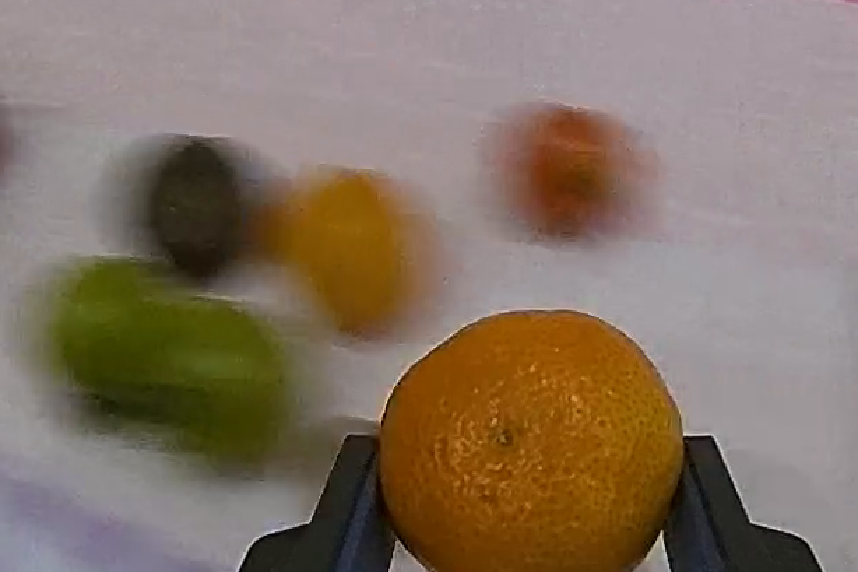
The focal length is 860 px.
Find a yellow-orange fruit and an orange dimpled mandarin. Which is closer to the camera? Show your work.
Yellow-orange fruit: at (350, 246), depth ~ 19.3 cm
Orange dimpled mandarin: at (533, 462), depth ~ 9.9 cm
Depths: 9.9 < 19.3
Closer to the camera: orange dimpled mandarin
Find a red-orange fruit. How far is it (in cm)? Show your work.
Location: (568, 168)
Endpoints: (506, 173), (635, 173)
Size in the image = 635 - 506 = 129 px
Actual size ~ 3.3 cm
Depth = focal length * actual size / size in the image = 860 * 3.3 / 129 = 22.0 cm
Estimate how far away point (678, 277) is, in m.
0.211
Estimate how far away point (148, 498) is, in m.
0.178
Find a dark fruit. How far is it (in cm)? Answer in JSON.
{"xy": [196, 204], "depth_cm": 21.2}
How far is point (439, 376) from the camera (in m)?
0.109
